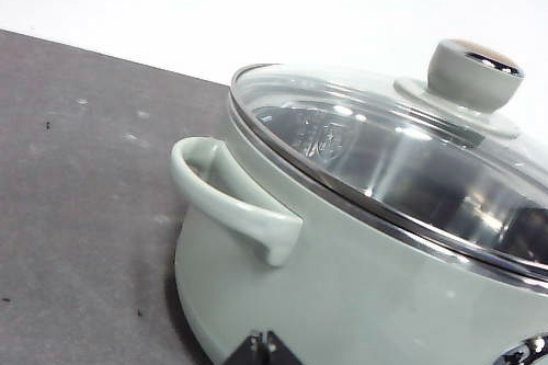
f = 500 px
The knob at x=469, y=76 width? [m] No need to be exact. 0.04 m
